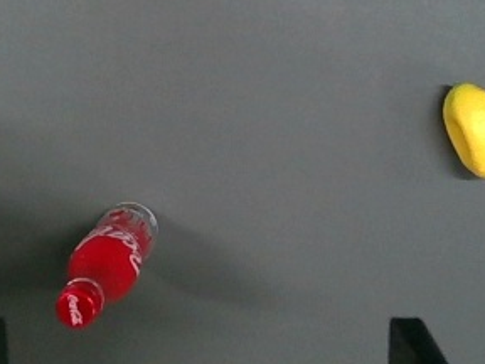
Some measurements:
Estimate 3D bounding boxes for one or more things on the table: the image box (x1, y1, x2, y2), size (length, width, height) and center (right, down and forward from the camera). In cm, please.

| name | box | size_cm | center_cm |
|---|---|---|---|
| red soda bottle | [56, 202, 158, 329] | [4.5, 4.3, 19.1] | [-10.0, 5.2, 52.5] |

